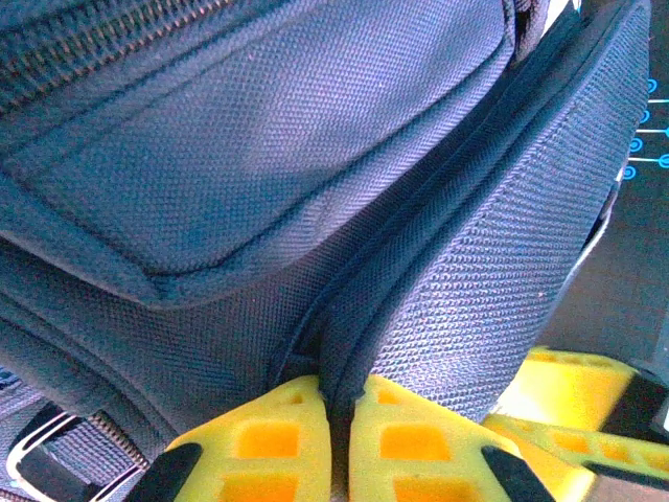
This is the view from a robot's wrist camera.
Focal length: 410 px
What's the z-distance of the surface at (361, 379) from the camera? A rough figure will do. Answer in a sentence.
The depth is 8 cm.
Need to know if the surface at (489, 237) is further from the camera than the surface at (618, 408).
No
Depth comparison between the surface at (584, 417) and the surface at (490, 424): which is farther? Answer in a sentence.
The surface at (584, 417), it's more distant.
